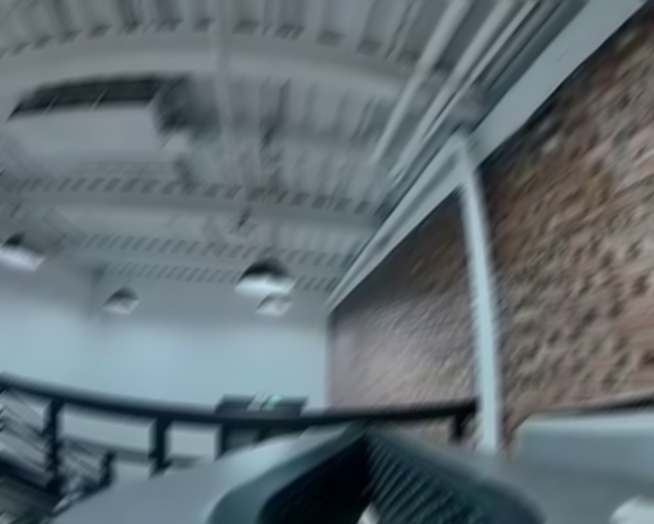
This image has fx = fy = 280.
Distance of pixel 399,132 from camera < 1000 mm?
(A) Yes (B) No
B
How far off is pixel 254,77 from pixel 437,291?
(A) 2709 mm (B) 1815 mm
B
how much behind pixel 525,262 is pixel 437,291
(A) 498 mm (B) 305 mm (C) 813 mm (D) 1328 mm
C
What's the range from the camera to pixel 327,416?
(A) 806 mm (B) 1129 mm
B
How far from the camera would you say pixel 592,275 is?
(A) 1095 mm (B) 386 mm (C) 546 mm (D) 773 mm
D
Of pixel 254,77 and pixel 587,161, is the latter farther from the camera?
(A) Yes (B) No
B
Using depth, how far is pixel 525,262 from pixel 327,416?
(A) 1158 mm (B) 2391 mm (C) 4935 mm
A
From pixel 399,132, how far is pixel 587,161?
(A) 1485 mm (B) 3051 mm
A
